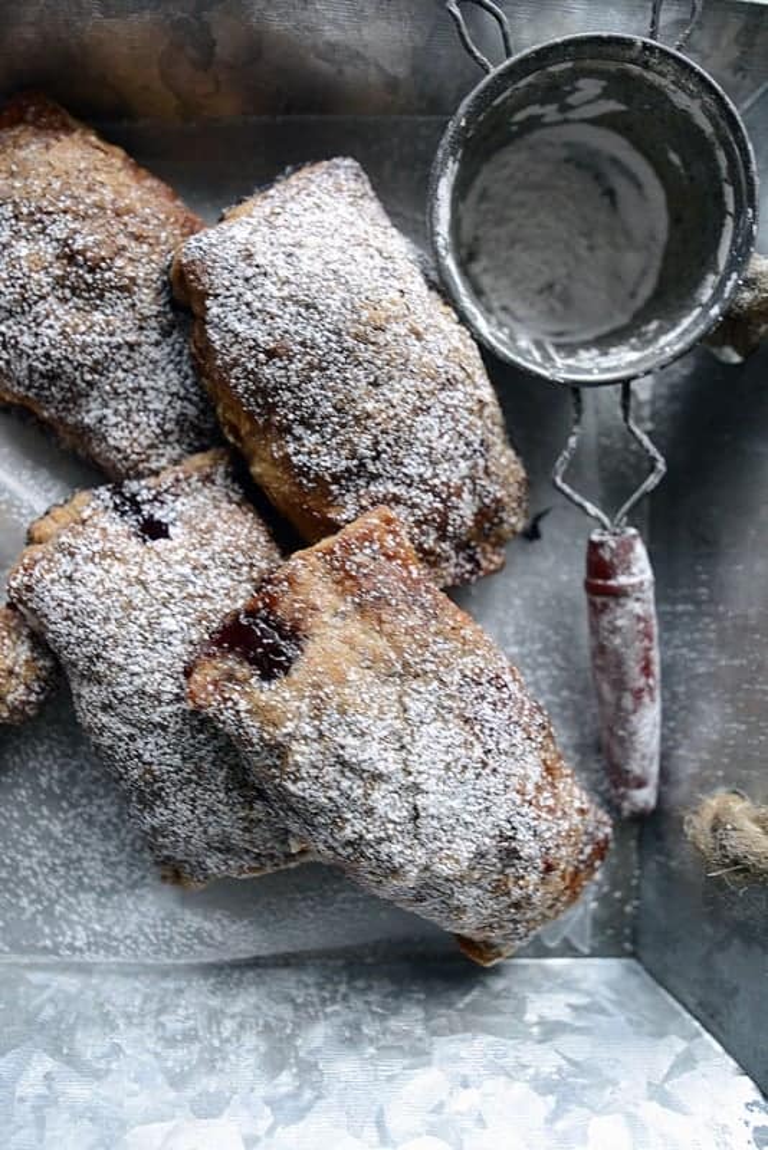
Jaw opening for the sifter metal bowl at pixel x=679, y=168 in millimeters? Leave out the unit.
79
Measure the baked pastry at pixel x=400, y=742 for me, longest side. Report lengths in millimeters. Leave out the unit.
103
Does the sifter handle at pixel x=624, y=663 measure less than 40 mm from side to side? Reply YES or NO.
YES.
From this photo, how wide is the baked pastry at pixel x=400, y=742 in millimeters? Leave out the unit.
63
What size is the sifter handle at pixel x=624, y=663 along its longest edge in millimeters? Leave out the unit.
71
